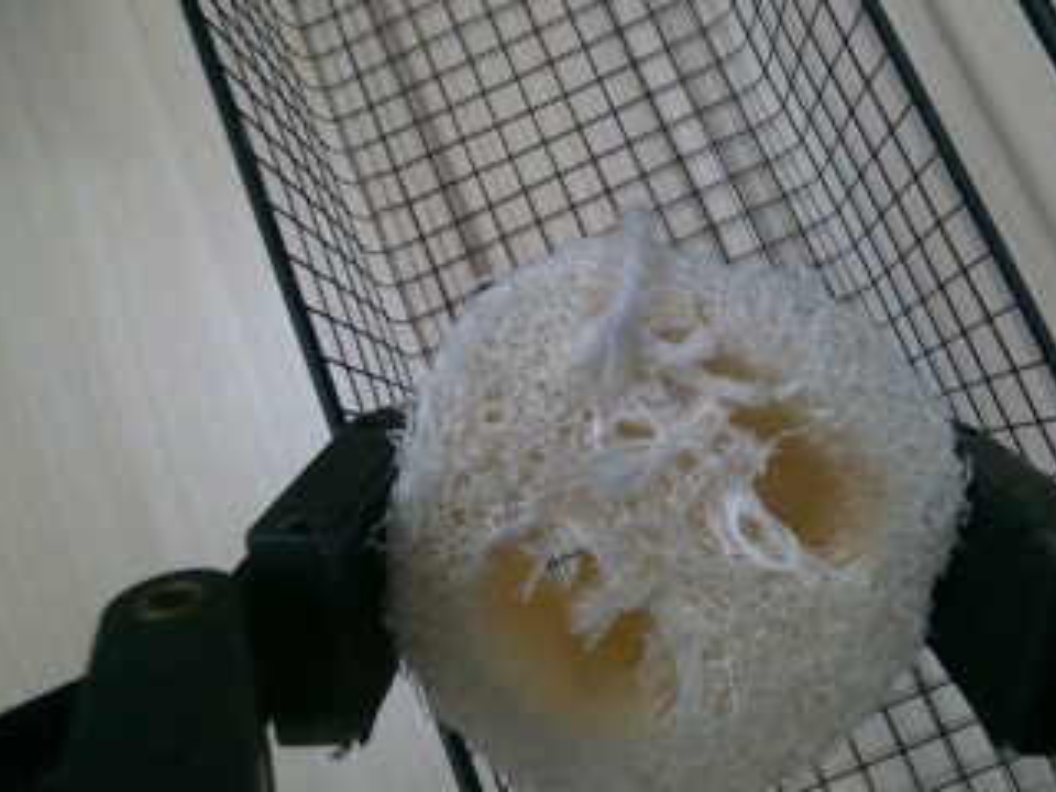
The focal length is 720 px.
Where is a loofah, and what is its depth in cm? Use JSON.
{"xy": [678, 490], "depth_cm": 6.1}
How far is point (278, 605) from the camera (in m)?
0.063
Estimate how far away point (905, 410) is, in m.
0.062
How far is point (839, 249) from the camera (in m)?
0.230
